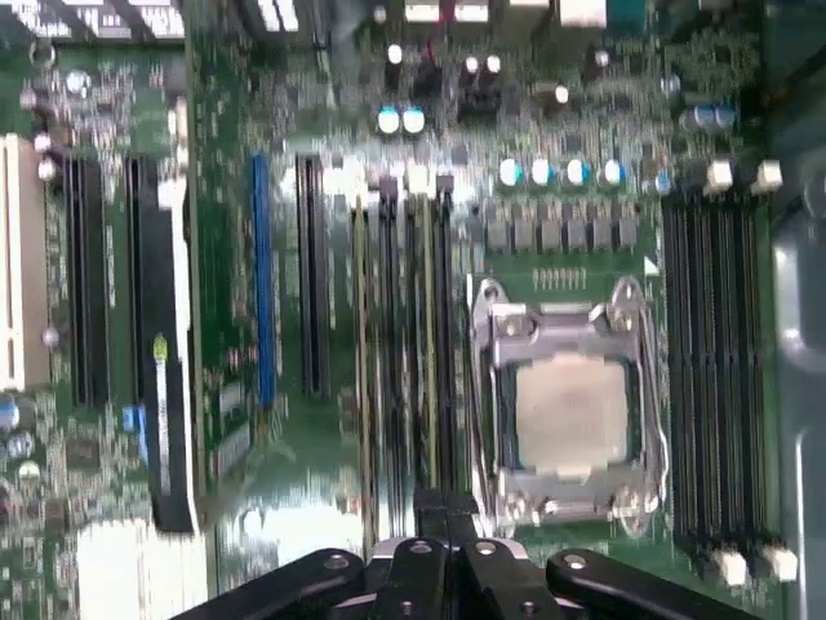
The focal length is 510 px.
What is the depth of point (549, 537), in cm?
19.9
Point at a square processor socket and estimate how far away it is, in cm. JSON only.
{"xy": [567, 408], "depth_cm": 19.4}
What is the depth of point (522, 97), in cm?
20.1
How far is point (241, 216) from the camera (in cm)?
16.2
